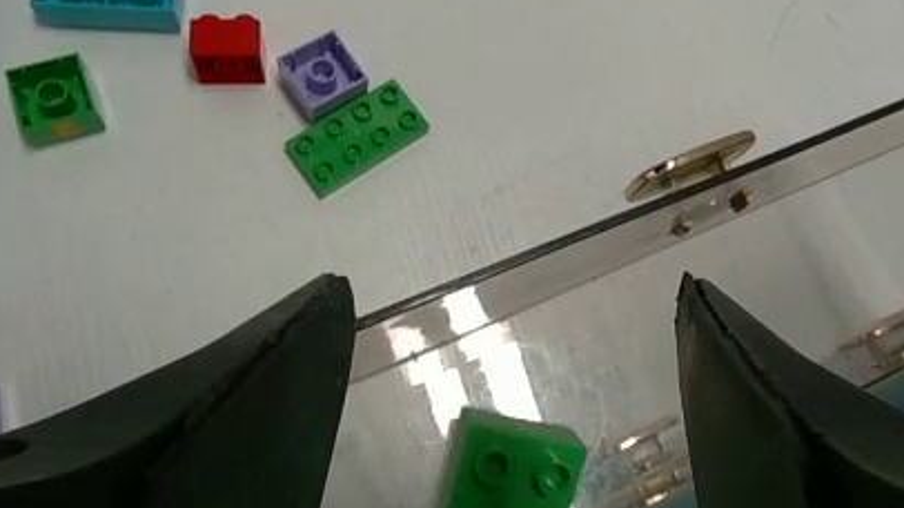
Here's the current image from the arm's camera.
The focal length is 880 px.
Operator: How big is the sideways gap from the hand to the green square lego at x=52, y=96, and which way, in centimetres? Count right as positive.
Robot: -22.5
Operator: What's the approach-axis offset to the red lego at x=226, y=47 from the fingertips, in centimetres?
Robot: 22.8
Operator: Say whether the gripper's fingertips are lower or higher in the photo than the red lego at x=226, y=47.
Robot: lower
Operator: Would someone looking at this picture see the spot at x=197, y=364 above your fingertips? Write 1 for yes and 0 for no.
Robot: 0
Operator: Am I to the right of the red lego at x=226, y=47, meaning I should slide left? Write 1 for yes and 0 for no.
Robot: 1
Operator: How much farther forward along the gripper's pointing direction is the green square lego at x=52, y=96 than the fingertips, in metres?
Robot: 0.206
